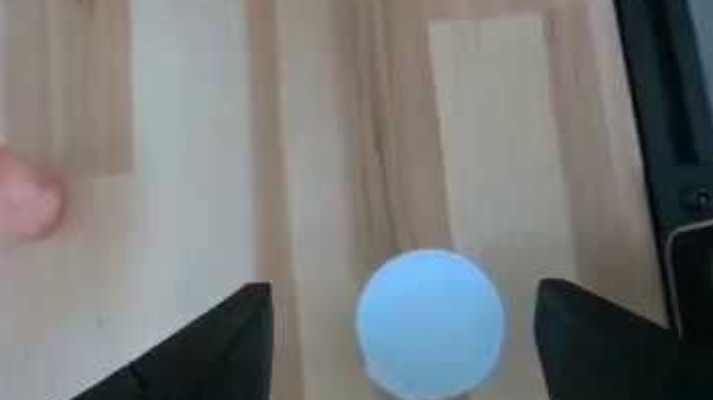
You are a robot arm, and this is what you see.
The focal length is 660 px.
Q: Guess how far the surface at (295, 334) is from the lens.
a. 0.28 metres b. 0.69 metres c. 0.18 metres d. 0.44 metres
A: c.
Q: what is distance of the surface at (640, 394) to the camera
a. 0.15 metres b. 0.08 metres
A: b.
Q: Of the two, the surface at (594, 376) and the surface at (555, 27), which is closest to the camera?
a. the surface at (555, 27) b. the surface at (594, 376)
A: b.
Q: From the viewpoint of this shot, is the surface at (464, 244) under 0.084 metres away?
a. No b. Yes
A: a.
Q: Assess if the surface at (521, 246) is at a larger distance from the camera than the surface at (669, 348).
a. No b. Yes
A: b.
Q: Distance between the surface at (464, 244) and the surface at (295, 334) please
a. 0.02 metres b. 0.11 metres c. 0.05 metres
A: c.
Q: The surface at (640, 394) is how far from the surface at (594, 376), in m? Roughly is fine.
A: 0.01 metres
